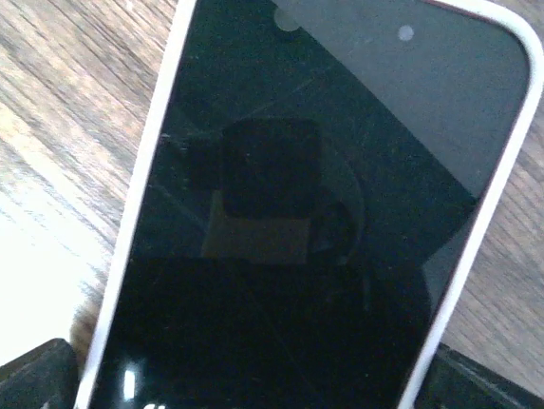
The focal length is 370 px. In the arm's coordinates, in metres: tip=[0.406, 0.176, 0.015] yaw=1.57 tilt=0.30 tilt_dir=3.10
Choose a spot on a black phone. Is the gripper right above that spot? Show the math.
Black phone: at (331, 142)
Spot straight below the gripper: (244, 362)
Offset right in the image ≈ 0.019 m
Offset up in the image ≈ 0.055 m
Image right, in the arm's axes = (cos(yaw), sin(yaw)) = (cos(1.57), sin(1.57)) = (0.001, 1.000)
Image up, in the arm's axes = (-sin(yaw), cos(yaw)) = (-1.000, 0.001)
Move = offset right × image right + offset up × image up = 0.019 × (0.001, 1.000) + 0.055 × (-1.000, 0.001) = (-0.055, 0.019) m
New position = tip + move = (0.406, 0.176) + (-0.055, 0.019) = (0.351, 0.195) m
Distance to move = √((-0.055)² + 0.019²) = 0.058 m
Lined up (within 0.02 m)? 0.058 ≥ 0.02, so no
